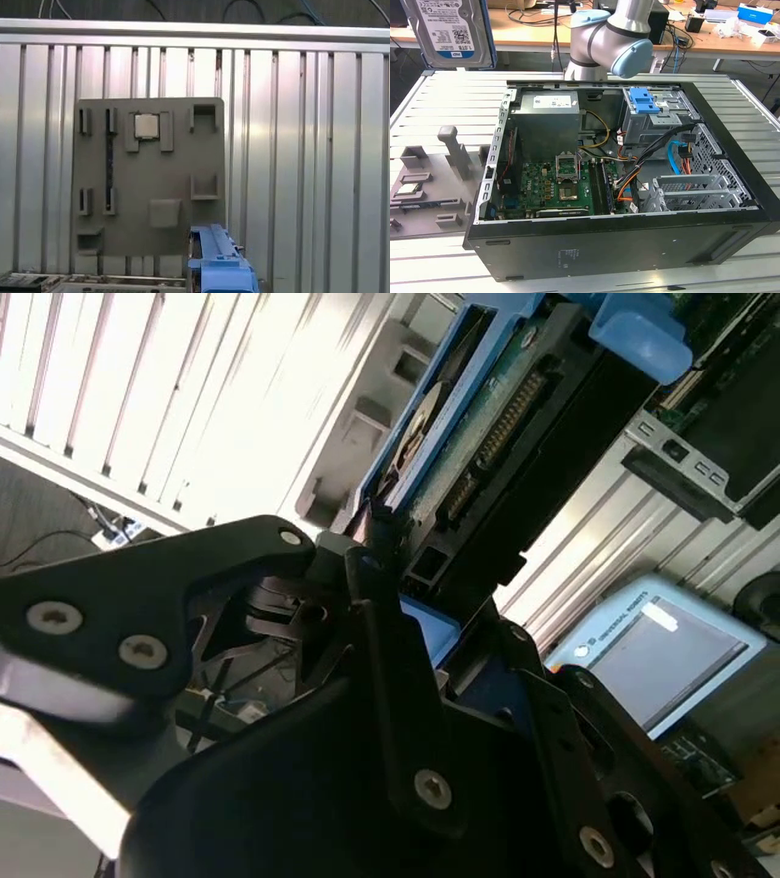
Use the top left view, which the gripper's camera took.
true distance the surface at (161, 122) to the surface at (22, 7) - 1200mm.
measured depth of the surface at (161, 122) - 515mm.
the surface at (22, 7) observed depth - 1430mm.
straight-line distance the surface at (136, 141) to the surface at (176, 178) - 75mm.
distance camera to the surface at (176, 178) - 514mm.
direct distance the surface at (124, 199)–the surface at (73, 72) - 196mm.
